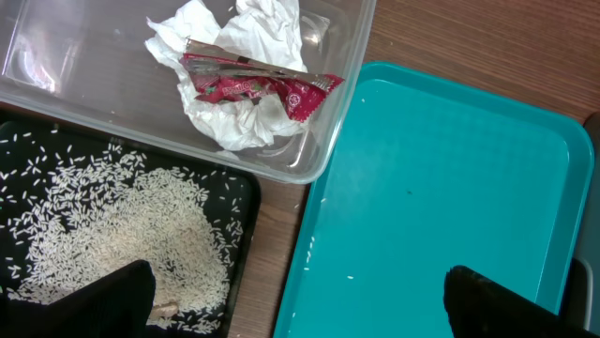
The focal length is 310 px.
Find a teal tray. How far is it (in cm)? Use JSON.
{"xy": [448, 189], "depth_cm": 33.5}
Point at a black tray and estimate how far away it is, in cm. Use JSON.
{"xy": [90, 141], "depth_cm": 29.5}
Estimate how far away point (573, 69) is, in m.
0.356
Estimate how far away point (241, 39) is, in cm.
25.9
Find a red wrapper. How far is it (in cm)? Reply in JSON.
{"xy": [230, 83], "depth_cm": 26.3}
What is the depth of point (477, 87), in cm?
34.3
